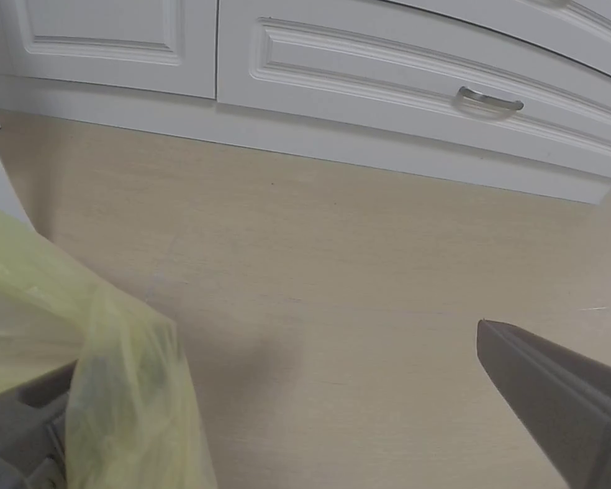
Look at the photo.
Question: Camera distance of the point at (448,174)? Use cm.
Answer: 51cm

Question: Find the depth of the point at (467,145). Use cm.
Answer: 46cm

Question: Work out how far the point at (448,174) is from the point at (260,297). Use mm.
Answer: 379mm

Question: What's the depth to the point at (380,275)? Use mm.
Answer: 384mm

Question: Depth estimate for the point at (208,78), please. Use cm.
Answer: 40cm

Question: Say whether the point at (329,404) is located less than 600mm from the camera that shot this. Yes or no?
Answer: yes

